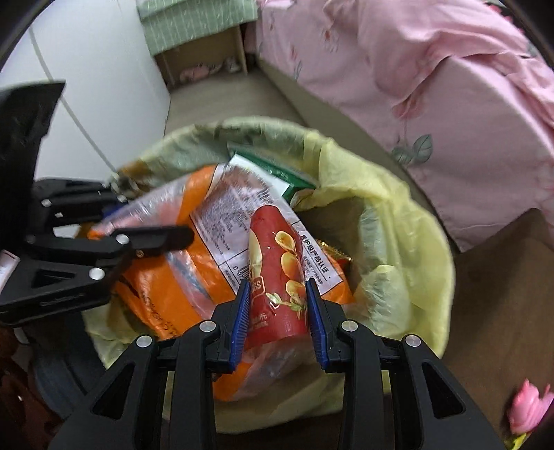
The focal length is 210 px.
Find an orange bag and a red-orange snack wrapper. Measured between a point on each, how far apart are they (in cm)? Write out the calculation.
Orange bag: at (172, 291), depth ≈ 11.7 cm
Red-orange snack wrapper: at (277, 285), depth ≈ 9.9 cm
Gap across the image ≈ 6.6 cm
Depth gap = 11.7 − 9.9 = 1.8 cm
Distance = √(gap across the image² + depth gap²) = √(6.6² + 1.8²) = 6.8 cm
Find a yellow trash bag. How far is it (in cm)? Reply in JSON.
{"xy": [360, 208], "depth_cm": 12.2}
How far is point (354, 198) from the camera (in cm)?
12.4
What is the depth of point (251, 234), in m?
0.12
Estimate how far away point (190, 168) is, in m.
0.16
